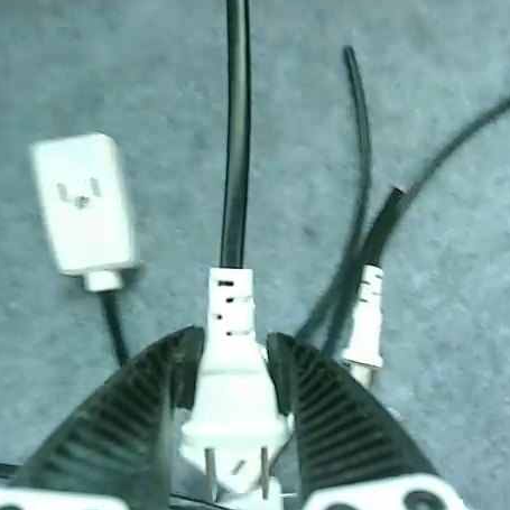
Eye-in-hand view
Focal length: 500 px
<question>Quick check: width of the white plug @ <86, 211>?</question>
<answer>3 cm</answer>
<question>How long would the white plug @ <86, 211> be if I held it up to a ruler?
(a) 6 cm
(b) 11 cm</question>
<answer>(a) 6 cm</answer>
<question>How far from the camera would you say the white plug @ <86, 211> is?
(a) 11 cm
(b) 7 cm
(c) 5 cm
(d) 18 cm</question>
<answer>(d) 18 cm</answer>
